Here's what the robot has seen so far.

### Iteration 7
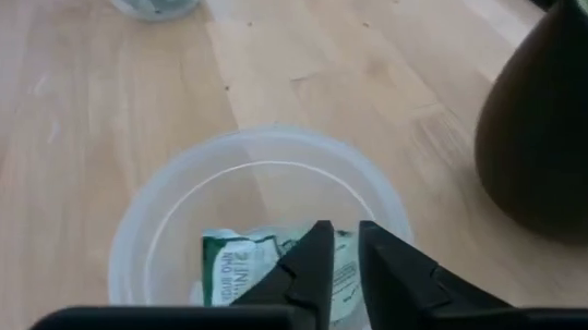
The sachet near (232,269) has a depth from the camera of 16cm.

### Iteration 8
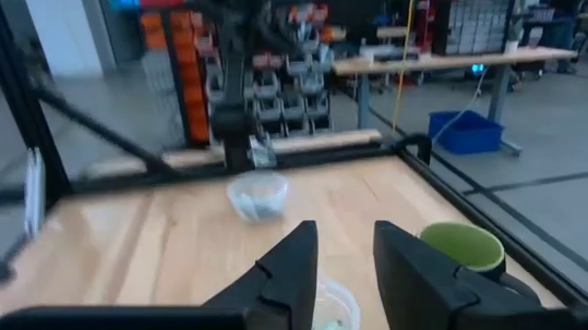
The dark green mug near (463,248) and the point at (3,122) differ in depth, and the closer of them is the dark green mug near (463,248).

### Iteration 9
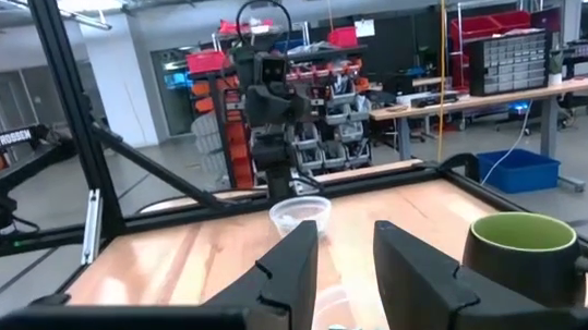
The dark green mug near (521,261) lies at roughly 28cm from the camera.
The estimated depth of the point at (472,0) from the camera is 432cm.
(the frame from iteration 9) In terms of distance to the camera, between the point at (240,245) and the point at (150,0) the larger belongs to the point at (150,0).
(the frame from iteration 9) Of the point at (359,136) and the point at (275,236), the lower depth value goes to the point at (275,236).
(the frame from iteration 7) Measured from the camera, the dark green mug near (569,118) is 13cm away.
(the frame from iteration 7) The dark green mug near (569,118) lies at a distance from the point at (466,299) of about 11cm.
